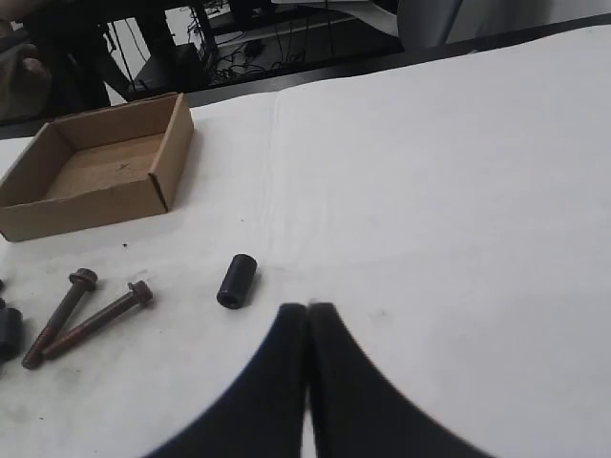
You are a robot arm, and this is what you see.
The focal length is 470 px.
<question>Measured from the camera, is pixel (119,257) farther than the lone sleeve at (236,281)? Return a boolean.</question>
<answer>True</answer>
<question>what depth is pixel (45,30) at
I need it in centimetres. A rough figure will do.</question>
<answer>~129 cm</answer>
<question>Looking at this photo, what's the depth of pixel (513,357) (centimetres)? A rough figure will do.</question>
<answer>~24 cm</answer>
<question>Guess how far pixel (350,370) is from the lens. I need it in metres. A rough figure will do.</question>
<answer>~0.08 m</answer>
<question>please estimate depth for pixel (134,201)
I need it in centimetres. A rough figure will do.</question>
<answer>~40 cm</answer>
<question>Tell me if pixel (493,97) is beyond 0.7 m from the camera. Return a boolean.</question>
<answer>False</answer>
